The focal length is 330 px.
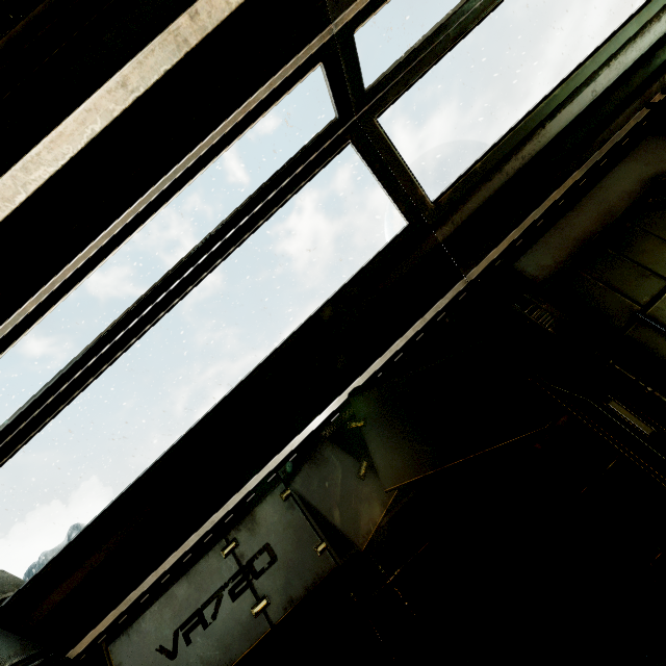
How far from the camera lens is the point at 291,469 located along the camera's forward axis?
7.18 feet

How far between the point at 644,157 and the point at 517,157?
2.96 ft

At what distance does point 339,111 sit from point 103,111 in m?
1.11

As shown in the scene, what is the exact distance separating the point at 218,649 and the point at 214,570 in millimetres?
397

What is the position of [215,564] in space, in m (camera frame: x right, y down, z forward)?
(-0.75, 1.49, 2.14)

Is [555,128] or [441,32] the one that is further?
[555,128]

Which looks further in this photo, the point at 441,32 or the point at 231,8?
the point at 441,32

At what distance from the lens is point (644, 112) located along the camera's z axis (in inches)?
90.0

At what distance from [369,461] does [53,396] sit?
1.82m

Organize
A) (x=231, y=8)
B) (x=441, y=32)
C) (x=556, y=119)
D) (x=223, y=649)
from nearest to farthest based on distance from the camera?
1. (x=231, y=8)
2. (x=441, y=32)
3. (x=223, y=649)
4. (x=556, y=119)

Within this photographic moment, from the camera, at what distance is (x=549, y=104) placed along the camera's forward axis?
2111mm

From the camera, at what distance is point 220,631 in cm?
201

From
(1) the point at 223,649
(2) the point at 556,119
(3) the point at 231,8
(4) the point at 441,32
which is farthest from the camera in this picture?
(2) the point at 556,119

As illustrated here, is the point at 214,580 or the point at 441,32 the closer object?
the point at 441,32

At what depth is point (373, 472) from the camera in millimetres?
2041

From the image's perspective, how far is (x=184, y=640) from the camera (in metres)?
2.04

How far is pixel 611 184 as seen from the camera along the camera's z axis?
7.31 feet

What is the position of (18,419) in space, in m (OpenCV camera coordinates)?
(-1.66, 0.46, 1.76)

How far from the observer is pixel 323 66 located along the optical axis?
1551 mm

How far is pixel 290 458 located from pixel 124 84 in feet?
6.76

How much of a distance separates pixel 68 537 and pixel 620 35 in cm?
5813

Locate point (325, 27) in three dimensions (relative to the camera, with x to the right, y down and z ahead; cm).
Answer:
(-3, -132, 144)

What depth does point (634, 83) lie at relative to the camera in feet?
7.28
